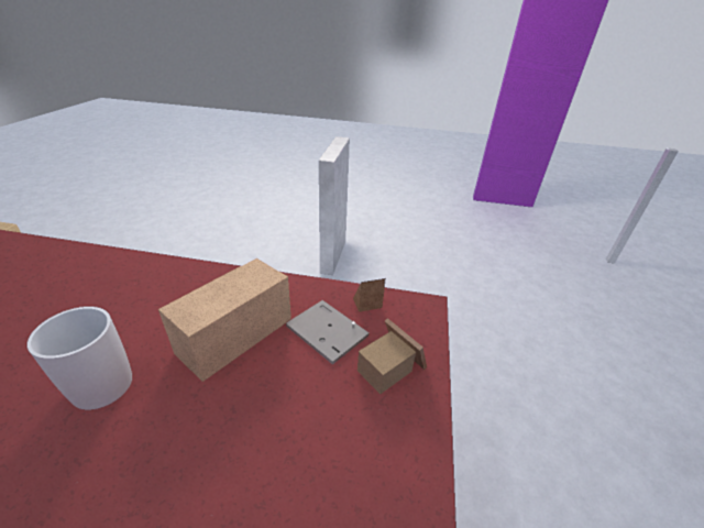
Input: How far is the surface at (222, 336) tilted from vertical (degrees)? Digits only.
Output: 0
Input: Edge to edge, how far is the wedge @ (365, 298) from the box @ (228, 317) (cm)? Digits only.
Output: 15.7
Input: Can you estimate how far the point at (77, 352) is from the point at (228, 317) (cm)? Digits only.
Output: 22.6
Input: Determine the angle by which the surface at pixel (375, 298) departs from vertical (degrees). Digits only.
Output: 0
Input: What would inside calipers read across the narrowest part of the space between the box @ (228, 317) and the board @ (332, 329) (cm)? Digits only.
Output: 0.8
